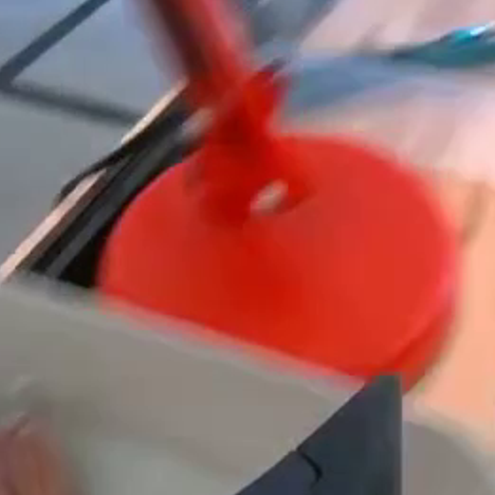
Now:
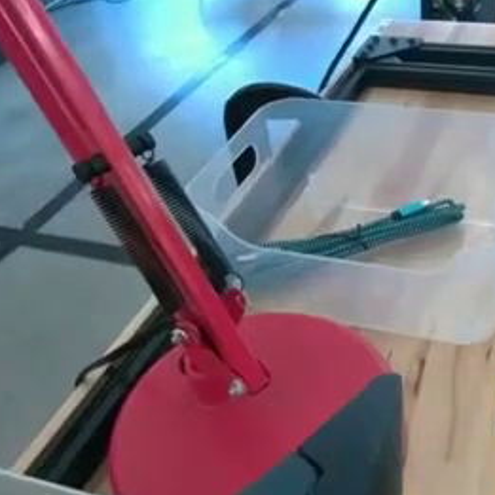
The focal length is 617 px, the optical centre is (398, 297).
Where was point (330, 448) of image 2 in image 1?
on the gripper
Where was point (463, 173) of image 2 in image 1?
out of view
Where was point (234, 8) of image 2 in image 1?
out of view
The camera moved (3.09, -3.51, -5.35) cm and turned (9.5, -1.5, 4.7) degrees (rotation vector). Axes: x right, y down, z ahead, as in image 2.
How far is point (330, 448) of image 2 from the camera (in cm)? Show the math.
In image 1: it moves with the camera, so can't triangulate
Estimated depth: about 7.5 cm
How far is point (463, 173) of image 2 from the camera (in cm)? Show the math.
In image 1: out of view, so can't triangulate
Estimated depth: about 50.7 cm
